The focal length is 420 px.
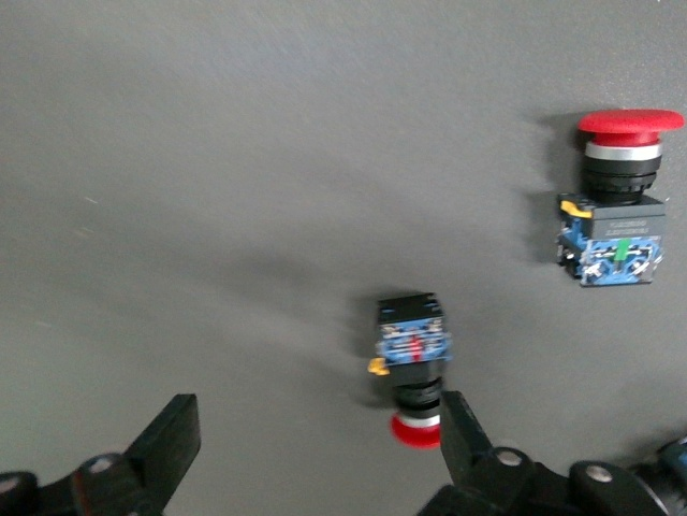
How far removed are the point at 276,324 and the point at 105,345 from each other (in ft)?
0.346

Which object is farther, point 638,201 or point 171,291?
point 171,291

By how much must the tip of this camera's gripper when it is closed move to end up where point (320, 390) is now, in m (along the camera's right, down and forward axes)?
(-0.006, 0.016, 0.090)

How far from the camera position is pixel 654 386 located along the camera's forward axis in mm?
246

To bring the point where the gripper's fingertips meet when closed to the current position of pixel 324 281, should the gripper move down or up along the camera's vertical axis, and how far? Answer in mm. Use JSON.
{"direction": "up", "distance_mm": 52}

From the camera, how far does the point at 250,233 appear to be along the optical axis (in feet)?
0.723

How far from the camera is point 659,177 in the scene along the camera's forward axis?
204 millimetres

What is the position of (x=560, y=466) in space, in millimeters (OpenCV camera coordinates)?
(140, 132, 269)

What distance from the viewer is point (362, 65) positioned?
19.1cm

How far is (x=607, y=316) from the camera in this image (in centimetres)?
23.1

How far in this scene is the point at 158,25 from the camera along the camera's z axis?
7.37 inches

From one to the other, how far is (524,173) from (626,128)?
0.047 m

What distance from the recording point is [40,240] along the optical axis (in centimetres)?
22.5

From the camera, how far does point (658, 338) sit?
234 millimetres

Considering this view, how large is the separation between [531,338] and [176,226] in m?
0.206

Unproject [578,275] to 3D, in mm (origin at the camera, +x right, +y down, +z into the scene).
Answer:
(113, 6, 201)

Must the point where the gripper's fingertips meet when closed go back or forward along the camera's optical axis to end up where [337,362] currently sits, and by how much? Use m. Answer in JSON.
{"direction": "forward", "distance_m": 0.083}

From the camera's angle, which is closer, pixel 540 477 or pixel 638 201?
pixel 540 477

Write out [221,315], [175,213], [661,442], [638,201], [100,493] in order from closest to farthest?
[100,493], [638,201], [175,213], [221,315], [661,442]

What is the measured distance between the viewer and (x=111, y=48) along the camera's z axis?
191mm

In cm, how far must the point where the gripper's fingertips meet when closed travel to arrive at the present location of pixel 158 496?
6.4

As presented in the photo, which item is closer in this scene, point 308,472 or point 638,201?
point 638,201

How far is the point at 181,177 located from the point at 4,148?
0.296 ft

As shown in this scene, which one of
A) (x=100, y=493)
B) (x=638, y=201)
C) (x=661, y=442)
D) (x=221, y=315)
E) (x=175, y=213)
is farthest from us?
(x=661, y=442)

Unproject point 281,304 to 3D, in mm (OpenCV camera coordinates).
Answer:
(-37, 24, 234)

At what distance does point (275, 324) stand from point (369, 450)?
4.25 inches

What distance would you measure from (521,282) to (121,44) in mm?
230
